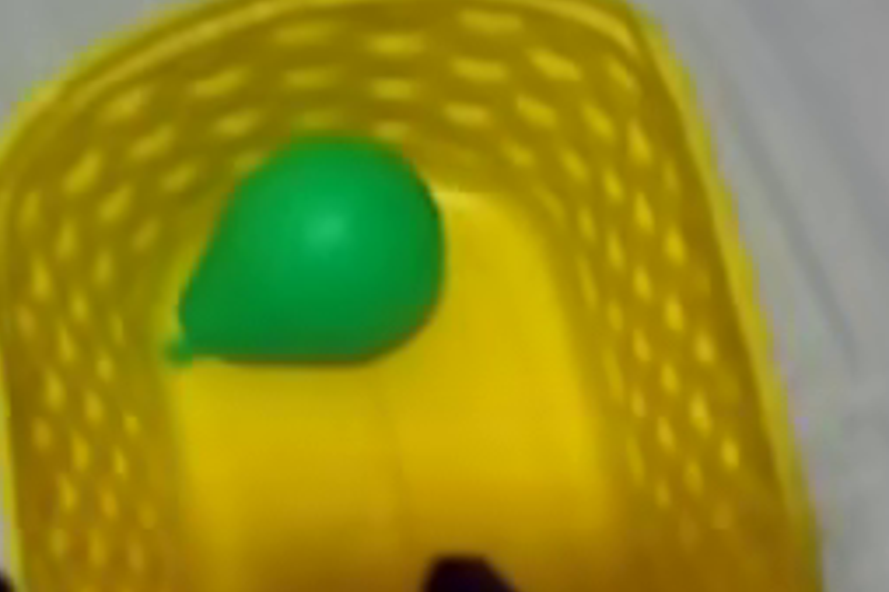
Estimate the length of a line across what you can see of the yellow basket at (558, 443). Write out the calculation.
True span ≈ 17.8 cm
Edge pixels: (12, 512), (756, 326)
Apparent span = √((756 - 12)² + (512 - 326)²) = 767 px
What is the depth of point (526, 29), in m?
0.347
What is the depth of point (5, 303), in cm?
33.0
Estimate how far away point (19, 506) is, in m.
0.306
